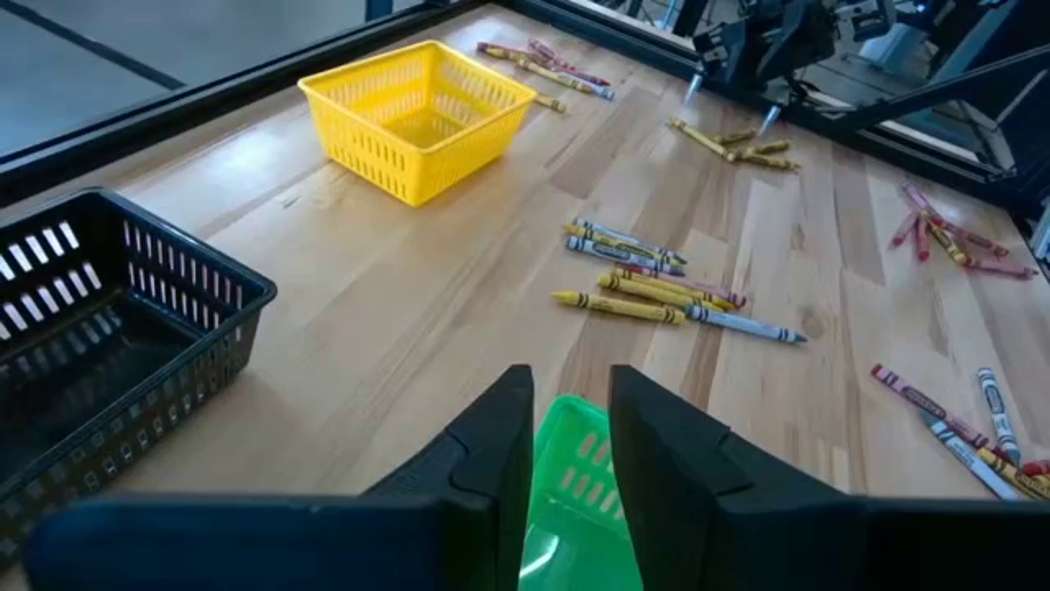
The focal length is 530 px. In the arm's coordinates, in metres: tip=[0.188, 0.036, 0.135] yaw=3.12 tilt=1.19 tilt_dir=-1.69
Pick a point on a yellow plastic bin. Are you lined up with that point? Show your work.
Yellow plastic bin: at (417, 112)
Going straight down, the gripper lands: below the image
Offset right in the image ≈ -0.080 m
Offset up in the image ≈ 0.389 m
Image right, in the arm's axes = (cos(yaw), sin(yaw)) = (cos(3.12), sin(3.12)) = (-1.000, 0.022)
Image up, in the arm's axes = (-sin(yaw), cos(yaw)) = (-0.022, -1.000)
Move = offset right × image right + offset up × image up = -0.080 × (-1.000, 0.022) + 0.389 × (-0.022, -1.000) = (0.071, -0.391) m
Goal = tip + move = (0.188, 0.036) + (0.071, -0.391) = (0.259, -0.355) m
Length of the move = √(0.071² + (-0.391)²) = 0.397 m
Lined up (within 0.02 m)? 0.397 ≥ 0.02, so no
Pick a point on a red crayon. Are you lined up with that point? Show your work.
Red crayon: at (975, 437)
Going straight down, the gripper lands: below the image
Offset right in the image ≈ 0.323 m
Offset up in the image ≈ 0.123 m
Image right, in the arm's axes = (cos(yaw), sin(yaw)) = (cos(3.12), sin(3.12)) = (-1.000, 0.022)
Image up, in the arm's axes = (-sin(yaw), cos(yaw)) = (-0.022, -1.000)
Move = offset right × image right + offset up × image up = 0.323 × (-1.000, 0.022) + 0.123 × (-0.022, -1.000) = (-0.326, -0.116) m
Goal = tip + move = (0.188, 0.036) + (-0.326, -0.116) = (-0.138, -0.080) m
Length of the move = √((-0.326)² + (-0.116)²) = 0.346 m
Lined up (within 0.02 m)? 0.346 ≥ 0.02, so no
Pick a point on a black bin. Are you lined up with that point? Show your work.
Black bin: at (133, 306)
Going straight down, the gripper lands: below the image
Offset right in the image ≈ -0.186 m
Offset up in the image ≈ 0.128 m
Image right, in the arm's axes = (cos(yaw), sin(yaw)) = (cos(3.12), sin(3.12)) = (-1.000, 0.022)
Image up, in the arm's axes = (-sin(yaw), cos(yaw)) = (-0.022, -1.000)
Move = offset right × image right + offset up × image up = -0.186 × (-1.000, 0.022) + 0.128 × (-0.022, -1.000) = (0.183, -0.132) m
Goal = tip + move = (0.188, 0.036) + (0.183, -0.132) = (0.371, -0.096) m
Length of the move = √(0.183² + (-0.132)²) = 0.226 m
Lined up (within 0.02 m)? 0.226 ≥ 0.02, so no
